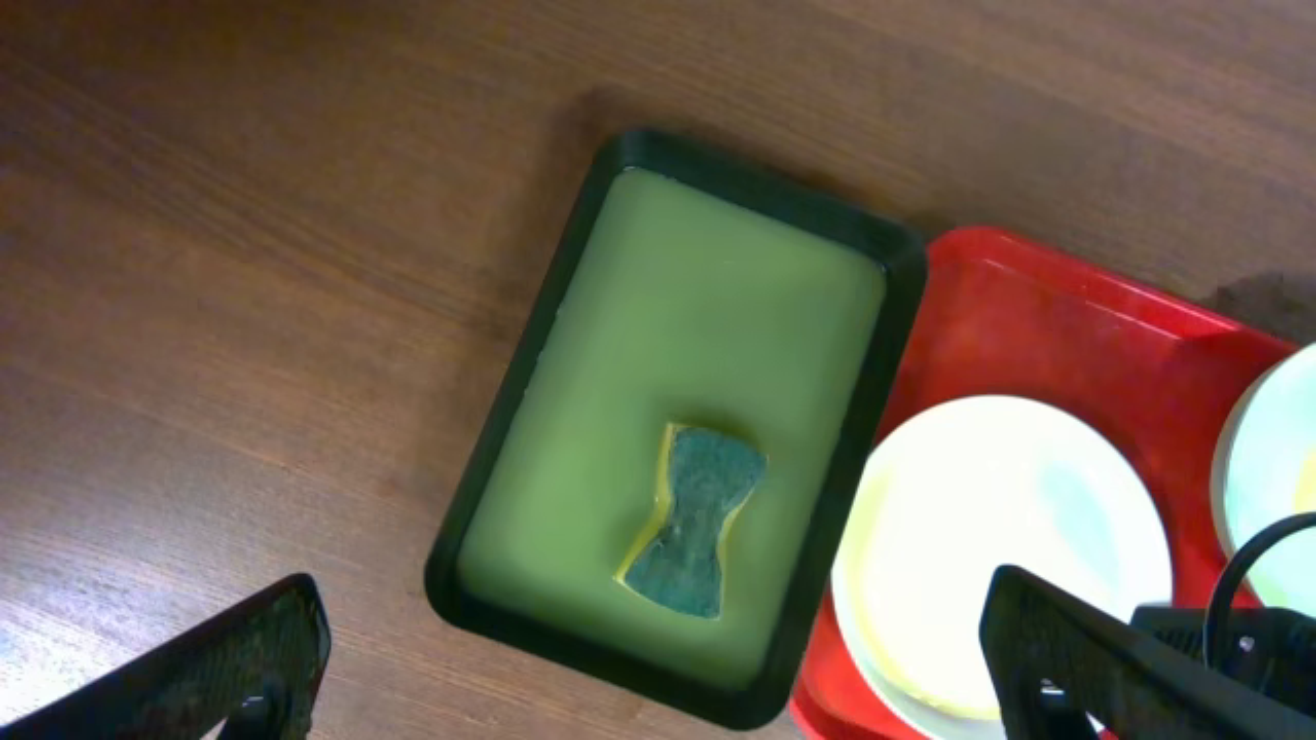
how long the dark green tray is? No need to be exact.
280 mm
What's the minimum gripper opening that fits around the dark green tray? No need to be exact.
191 mm
